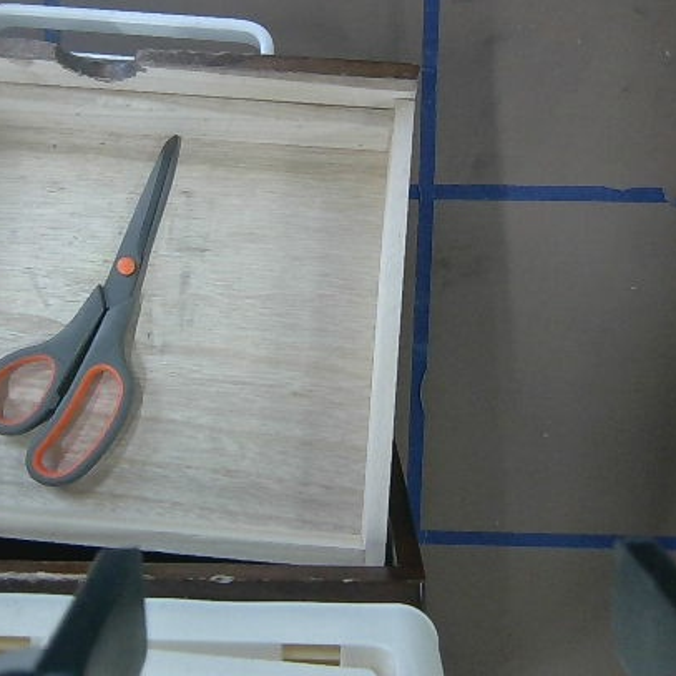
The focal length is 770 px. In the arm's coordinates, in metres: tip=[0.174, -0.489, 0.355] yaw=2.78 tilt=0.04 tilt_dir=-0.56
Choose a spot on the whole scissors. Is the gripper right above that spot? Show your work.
Whole scissors: pixel (88, 352)
Where the gripper would land: (359, 344)
Gap right in the picture ≈ -0.145 m
Gap up in the picture ≈ 0.000 m
Picture right, in the arm's axes = (cos(yaw), sin(yaw)) = (cos(2.78), sin(2.78)) = (-0.935, 0.354)
Picture up, in the arm's axes = (-sin(yaw), cos(yaw)) = (-0.354, -0.935)
Move = gap right × picture right + gap up × picture up = -0.145 × (-0.935, 0.354) + 0.000 × (-0.354, -0.935) = (0.136, -0.051) m
New position = tip + move = (0.174, -0.489) + (0.136, -0.051) = (0.310, -0.540) m
Distance to move = √(0.136² + (-0.051)²) = 0.145 m
Lined up (within 0.02 m)? 0.145 ≥ 0.02, so no
